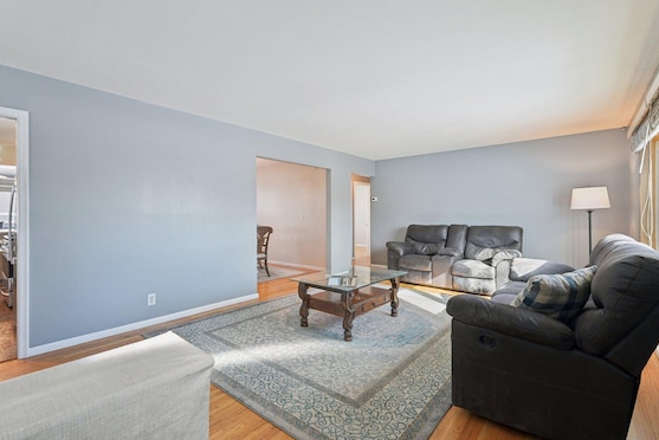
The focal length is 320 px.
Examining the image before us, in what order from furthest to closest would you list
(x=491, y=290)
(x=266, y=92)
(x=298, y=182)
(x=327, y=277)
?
(x=298, y=182) > (x=491, y=290) > (x=327, y=277) > (x=266, y=92)

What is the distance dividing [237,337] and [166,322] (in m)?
0.96

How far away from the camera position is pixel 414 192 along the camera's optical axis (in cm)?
620

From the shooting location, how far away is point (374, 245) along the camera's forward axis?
268 inches

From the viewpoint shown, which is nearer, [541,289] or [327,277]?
[541,289]

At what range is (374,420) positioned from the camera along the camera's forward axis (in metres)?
1.81

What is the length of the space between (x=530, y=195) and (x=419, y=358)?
3703 millimetres

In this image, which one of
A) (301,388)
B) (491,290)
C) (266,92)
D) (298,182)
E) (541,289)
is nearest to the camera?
(541,289)

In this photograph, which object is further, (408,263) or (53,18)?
(408,263)

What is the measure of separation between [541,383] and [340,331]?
5.90ft

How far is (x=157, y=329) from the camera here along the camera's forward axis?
10.2ft

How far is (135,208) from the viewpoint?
3098mm

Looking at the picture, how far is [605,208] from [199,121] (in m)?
5.34

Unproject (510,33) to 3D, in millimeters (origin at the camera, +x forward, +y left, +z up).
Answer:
(2084, -1152, 1193)

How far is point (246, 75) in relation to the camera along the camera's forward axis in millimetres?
2598

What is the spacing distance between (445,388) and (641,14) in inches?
99.9

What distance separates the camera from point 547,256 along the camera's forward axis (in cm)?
488

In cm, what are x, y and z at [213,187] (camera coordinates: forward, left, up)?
(377, 142, 40)

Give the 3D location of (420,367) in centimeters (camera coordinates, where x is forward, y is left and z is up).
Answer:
(246, -69, -113)

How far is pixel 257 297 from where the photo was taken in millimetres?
4289

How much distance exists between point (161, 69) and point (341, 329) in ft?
9.29

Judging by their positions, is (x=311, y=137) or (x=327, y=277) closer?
(x=327, y=277)

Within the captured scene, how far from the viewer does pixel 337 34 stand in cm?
206
